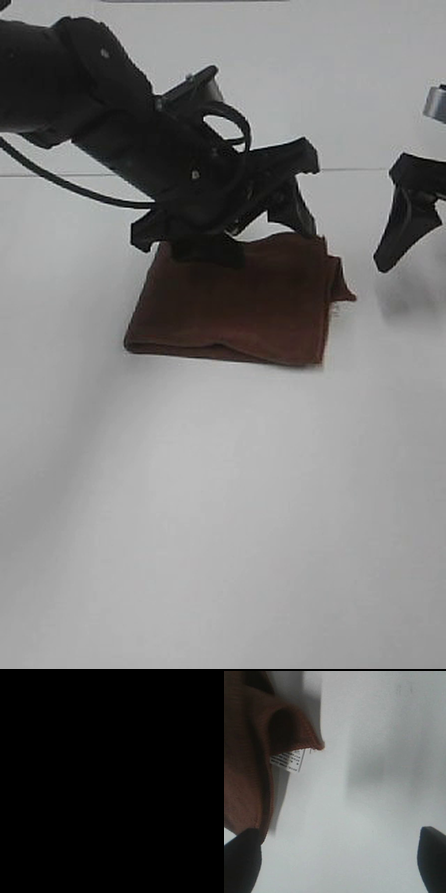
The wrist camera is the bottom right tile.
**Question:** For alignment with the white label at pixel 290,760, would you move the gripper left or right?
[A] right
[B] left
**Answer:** [B]

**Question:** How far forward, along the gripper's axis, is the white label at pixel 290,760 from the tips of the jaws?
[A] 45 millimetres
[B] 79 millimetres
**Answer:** [B]

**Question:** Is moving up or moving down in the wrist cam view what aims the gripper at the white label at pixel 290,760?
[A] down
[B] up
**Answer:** [B]

